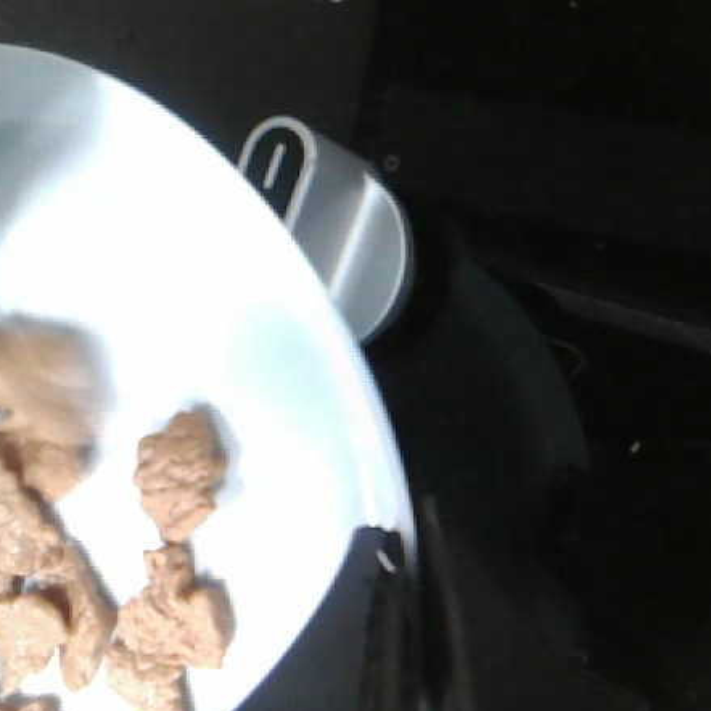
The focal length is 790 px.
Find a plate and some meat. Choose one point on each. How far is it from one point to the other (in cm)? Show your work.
Plate: at (113, 229), depth ≈ 13.7 cm
Meat: at (180, 459), depth ≈ 13.7 cm
Gap across the image ≈ 4.1 cm
Depth gap = 13.7 - 13.7 = 0.0 cm
Straight-line distance = √(gap across the image² + depth gap²) = √(4.1² + 0.0²) = 4.1 cm
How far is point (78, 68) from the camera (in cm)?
12.9
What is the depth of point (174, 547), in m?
0.140
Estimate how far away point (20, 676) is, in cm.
15.4
